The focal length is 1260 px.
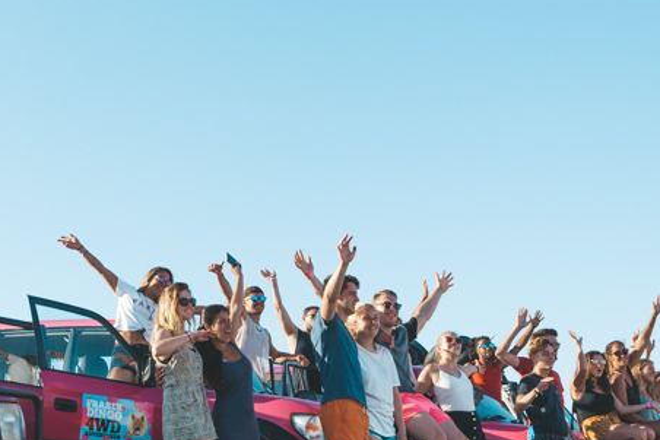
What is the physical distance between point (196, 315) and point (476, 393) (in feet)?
11.2

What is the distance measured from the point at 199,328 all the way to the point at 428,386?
2.16 metres

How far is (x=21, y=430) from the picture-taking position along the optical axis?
6889mm

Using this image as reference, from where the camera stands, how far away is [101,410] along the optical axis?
820 cm

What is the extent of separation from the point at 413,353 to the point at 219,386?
130 inches

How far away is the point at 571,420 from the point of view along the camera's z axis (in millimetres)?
11912

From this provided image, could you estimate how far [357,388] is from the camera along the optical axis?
8.29 meters

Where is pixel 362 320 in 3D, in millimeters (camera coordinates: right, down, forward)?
(221, 690, 8693)

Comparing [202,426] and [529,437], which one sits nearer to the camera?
[202,426]

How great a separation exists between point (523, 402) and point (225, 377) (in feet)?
9.30

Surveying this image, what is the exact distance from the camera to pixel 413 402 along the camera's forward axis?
944cm

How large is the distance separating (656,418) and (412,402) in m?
3.34

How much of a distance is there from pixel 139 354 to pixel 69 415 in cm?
84

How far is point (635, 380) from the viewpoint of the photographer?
463 inches

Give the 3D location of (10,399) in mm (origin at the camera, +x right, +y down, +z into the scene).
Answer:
(-1799, 1017, 7010)

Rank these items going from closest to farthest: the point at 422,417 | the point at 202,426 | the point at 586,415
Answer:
the point at 202,426 → the point at 422,417 → the point at 586,415

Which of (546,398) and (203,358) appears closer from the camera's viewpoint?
(203,358)

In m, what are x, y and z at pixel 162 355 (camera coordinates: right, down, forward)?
(-1.04, 0.85, 7.80)

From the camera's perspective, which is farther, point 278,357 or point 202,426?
point 278,357

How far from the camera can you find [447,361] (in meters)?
9.79

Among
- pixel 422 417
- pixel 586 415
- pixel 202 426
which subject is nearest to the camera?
pixel 202 426

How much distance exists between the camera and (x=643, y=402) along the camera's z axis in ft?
38.5

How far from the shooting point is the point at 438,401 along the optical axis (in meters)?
9.72
